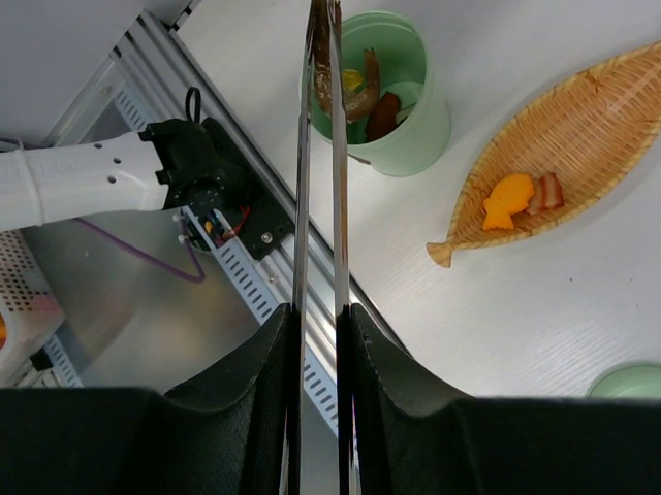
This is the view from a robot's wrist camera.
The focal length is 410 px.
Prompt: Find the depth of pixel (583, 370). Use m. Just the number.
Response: 0.391

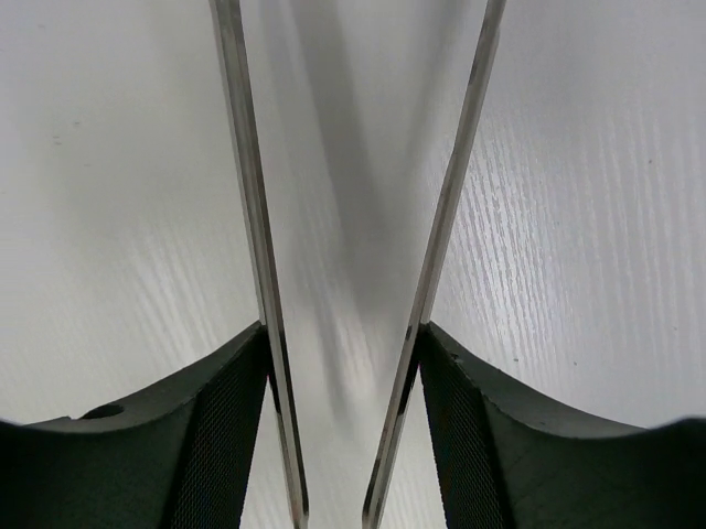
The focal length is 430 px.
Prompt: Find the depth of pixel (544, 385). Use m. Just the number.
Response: 0.182

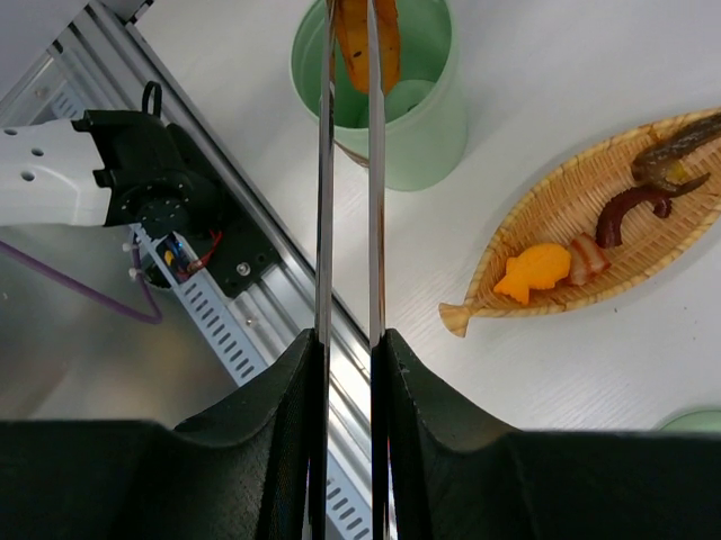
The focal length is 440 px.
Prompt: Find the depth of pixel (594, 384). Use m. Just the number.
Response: 0.360

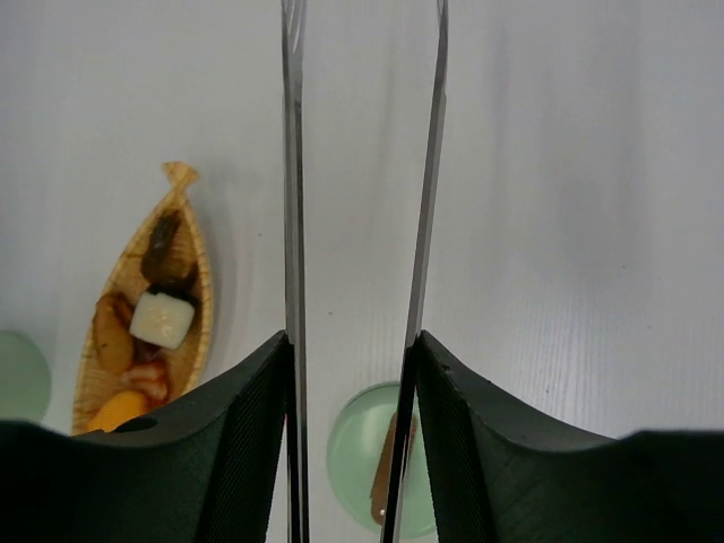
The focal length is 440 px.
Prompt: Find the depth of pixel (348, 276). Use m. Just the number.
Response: 0.353

